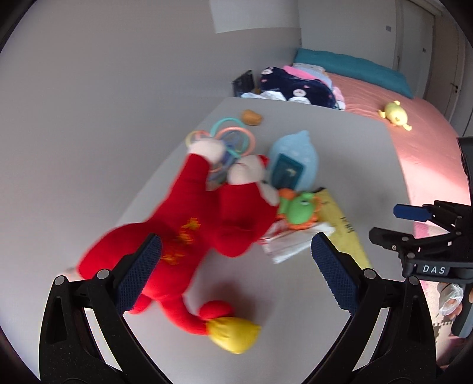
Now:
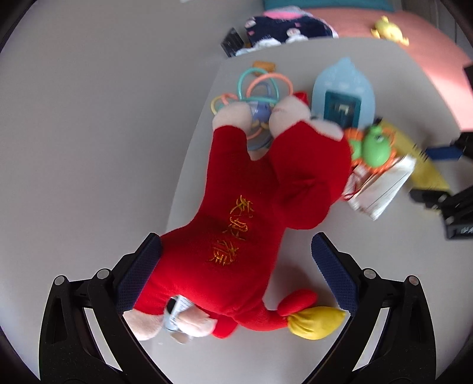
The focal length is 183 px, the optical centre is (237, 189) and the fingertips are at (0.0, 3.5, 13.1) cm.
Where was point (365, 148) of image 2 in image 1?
[290, 207]
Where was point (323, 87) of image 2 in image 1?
[278, 149]
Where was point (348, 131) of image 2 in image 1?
[282, 191]
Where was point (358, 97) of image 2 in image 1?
[303, 164]
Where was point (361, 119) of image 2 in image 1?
[299, 183]
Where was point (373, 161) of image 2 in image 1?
[292, 219]
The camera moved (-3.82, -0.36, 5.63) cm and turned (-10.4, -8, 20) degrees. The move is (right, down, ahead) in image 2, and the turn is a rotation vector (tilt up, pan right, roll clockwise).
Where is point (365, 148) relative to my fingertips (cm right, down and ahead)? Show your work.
Match in image 1: (290, 207)
Lens distortion: too large to triangulate
Depth by eye ≈ 14.5 cm
Right of the camera ≈ 12.7 cm
Down from the camera ≈ -4.1 cm
Offset = (right, down, depth) − fingertips = (12.7, -4.1, 14.5) − (0.0, 3.5, 13.1) = (12.7, -7.6, 1.4) cm
Between the fingers? no
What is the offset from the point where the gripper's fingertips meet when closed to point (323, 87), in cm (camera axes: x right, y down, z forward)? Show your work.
Match in image 1: (278, 149)
Lens distortion: too large to triangulate
Depth by eye ≈ 17.2 cm
Right of the camera ≈ 10.1 cm
Down from the camera ≈ -11.9 cm
Offset = (right, down, depth) − fingertips = (10.1, -11.9, 17.2) − (0.0, 3.5, 13.1) = (10.1, -15.4, 4.1) cm
Between the fingers? no
